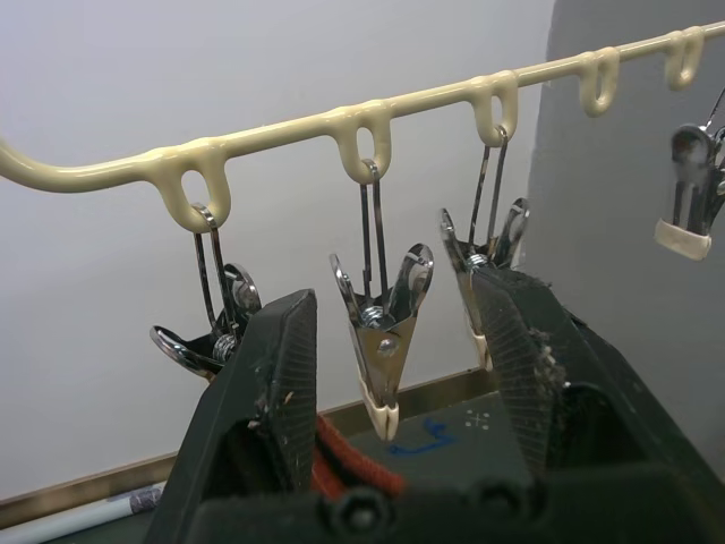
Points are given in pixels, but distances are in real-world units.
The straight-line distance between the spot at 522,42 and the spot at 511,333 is 74.8cm.
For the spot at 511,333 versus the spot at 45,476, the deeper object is the spot at 45,476.
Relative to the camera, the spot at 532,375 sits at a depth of 7.1cm.
